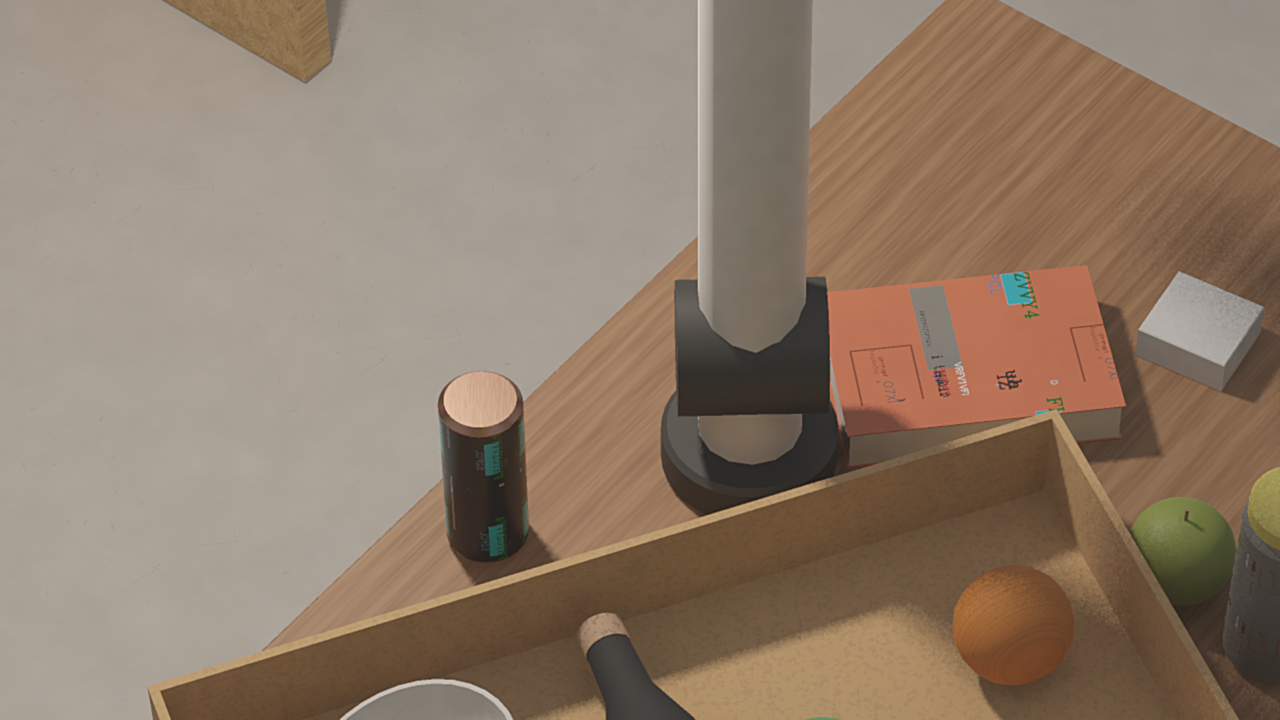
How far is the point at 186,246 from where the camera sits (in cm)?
369.5

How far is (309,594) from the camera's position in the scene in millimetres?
3438

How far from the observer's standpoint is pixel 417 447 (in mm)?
3540

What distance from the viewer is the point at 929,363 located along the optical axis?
270.1 centimetres

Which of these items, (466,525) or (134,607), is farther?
(134,607)

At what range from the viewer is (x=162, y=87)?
3826mm

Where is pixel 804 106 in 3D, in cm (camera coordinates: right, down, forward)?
(9.8, -15.1, 245.4)

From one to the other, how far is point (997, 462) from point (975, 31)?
43.9 cm

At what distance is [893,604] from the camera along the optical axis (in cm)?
261.0

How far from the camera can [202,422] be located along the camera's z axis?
3561 mm

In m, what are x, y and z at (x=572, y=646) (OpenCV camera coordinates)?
(-0.042, 0.180, 2.591)

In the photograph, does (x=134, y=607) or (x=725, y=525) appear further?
(x=134, y=607)

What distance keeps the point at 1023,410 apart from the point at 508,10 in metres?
1.320

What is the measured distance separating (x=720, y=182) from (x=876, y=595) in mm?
306

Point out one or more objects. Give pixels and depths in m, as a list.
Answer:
- book [968,361]: 2.702 m
- box [1199,331]: 2.726 m

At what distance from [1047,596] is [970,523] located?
138 mm

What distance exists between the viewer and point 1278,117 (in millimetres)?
3789

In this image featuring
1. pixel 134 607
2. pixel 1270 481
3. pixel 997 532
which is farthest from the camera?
pixel 134 607
